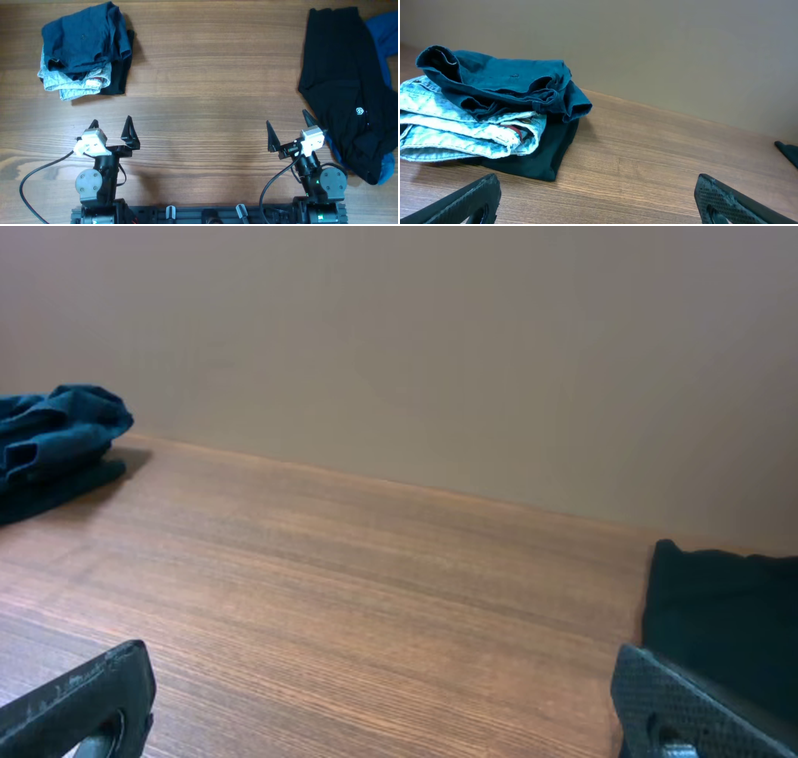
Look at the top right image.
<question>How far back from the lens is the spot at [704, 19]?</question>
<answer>51.2cm or so.</answer>
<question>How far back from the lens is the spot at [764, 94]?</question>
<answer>61.8cm or so.</answer>
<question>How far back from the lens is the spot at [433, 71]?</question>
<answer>24.4cm or so.</answer>
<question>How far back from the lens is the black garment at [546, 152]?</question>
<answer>30.3cm or so.</answer>
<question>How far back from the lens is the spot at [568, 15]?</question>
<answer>51.8cm or so.</answer>
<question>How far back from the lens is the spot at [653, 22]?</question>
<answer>51.9cm or so.</answer>
